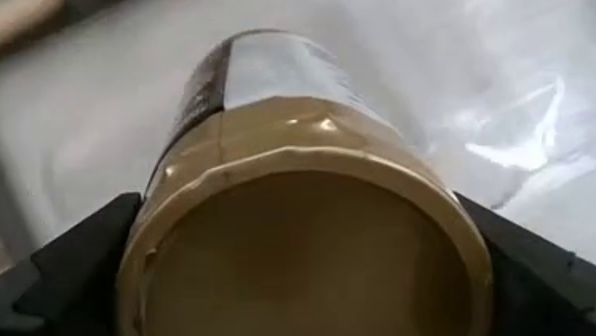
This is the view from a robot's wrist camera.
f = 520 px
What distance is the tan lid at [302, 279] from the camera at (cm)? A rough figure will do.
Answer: 8
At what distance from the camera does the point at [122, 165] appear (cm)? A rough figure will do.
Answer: 34
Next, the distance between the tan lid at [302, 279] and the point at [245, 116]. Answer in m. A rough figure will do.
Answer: 0.03
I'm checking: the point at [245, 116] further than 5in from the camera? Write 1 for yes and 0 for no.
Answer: 0
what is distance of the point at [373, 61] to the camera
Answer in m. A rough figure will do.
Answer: 0.34
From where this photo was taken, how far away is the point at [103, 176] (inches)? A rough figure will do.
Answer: 13
